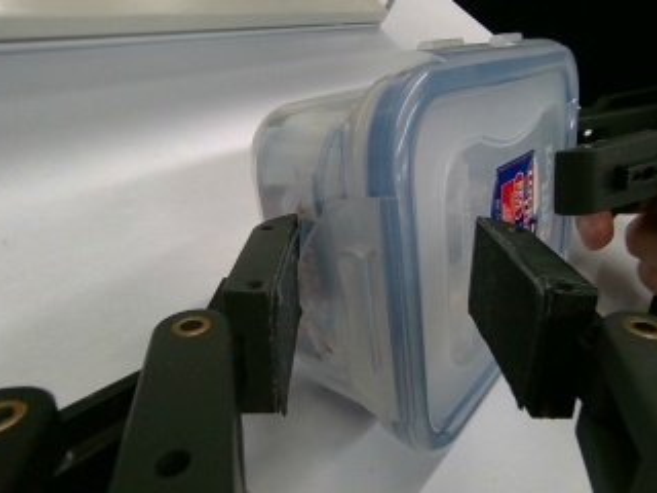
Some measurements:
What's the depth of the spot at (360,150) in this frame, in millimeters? 88 mm.
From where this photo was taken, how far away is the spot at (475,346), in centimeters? 13.3 cm.
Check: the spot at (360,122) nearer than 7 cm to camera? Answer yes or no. No.
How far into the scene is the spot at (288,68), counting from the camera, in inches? 9.7 in.
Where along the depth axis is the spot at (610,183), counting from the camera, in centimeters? 14.8 cm.
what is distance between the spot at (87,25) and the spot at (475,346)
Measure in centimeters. 19.0 cm.
